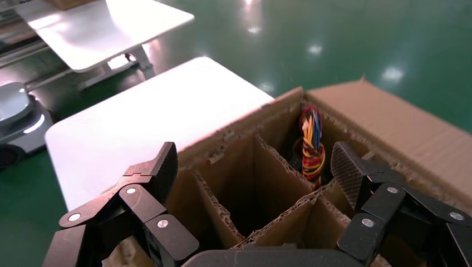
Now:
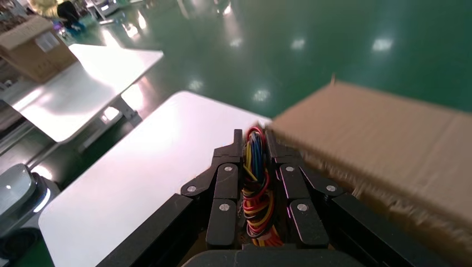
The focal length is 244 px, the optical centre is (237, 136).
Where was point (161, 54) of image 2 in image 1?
[192, 16]
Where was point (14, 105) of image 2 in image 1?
[30, 22]
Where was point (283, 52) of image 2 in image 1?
[300, 51]
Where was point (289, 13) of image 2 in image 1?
[316, 16]
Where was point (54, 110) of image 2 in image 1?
[70, 39]
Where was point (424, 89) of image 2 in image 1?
hidden
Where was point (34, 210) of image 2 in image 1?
[24, 131]
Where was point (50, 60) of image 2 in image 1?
out of view
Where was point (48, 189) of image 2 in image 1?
[42, 115]
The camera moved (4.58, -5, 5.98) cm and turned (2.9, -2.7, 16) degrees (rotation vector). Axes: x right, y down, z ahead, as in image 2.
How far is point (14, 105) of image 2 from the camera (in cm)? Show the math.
Match in image 1: (30, 22)
Lens distortion: small
Without the rotation = (30, 22) rotated by (-2.9, 2.7, -16) degrees = (32, 97)
Shift in x = 32 − 14 = 18 px
Pixels from centre = 32 − 237 = -205 px
Depth = (focal length × move right − pixels from centre × move ahead) ÷ shift = (244 × 4.58 − (-205) × 5.98) ÷ 18 = (1117.52 − (-1225.9)) ÷ 18 = 2343.42 ÷ 18 = 130.2 cm
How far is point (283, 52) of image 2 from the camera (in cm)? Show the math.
Match in image 1: (300, 51)
Lens distortion: small
Without the rotation = (300, 51) rotated by (-2.9, 2.7, -16) degrees = (287, 48)
Shift in x = 287 − 283 = 4 px, too small to triangulate
Depth ≈ 203.1 cm
